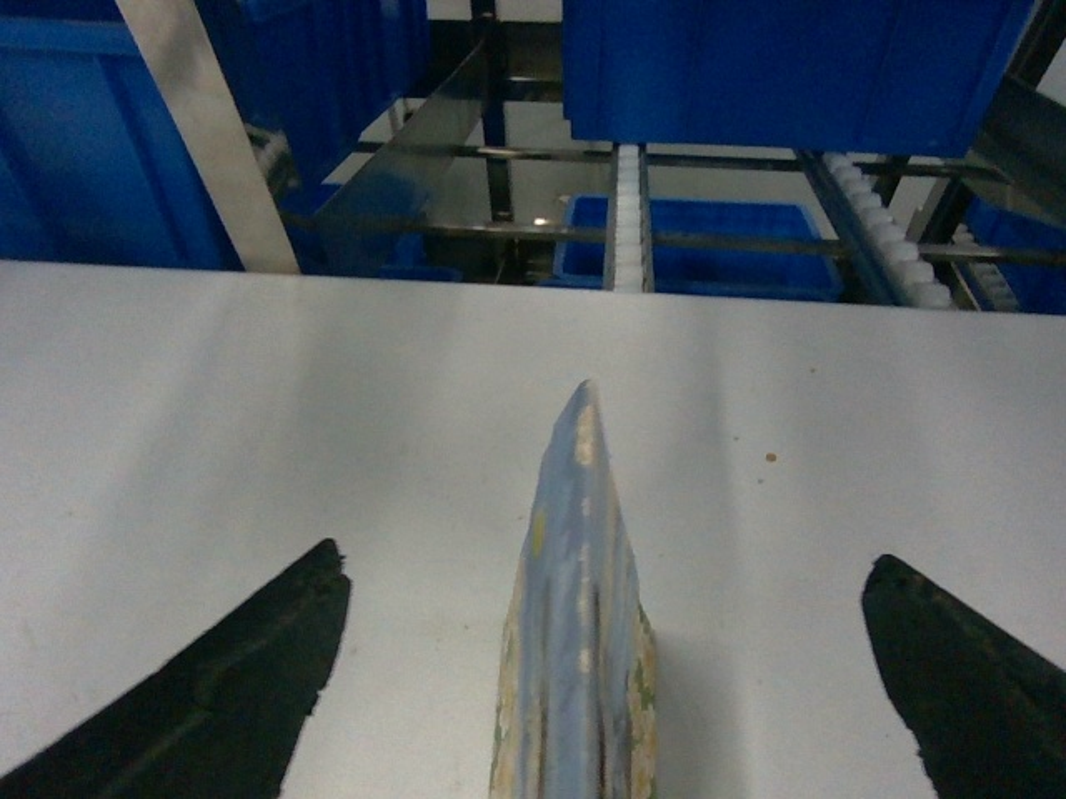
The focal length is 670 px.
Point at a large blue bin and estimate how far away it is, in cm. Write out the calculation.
Position in the image: (871, 75)
Edge pixels: (565, 78), (1000, 78)
Span in pixels = 1000 - 565 = 435 px
Real span ≈ 43.2 cm
Depth = focal length × real span / span in pixels = 670 × 43.2 / 435 = 66.5 cm
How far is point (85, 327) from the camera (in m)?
0.385
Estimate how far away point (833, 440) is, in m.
0.323
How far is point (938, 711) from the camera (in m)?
0.086
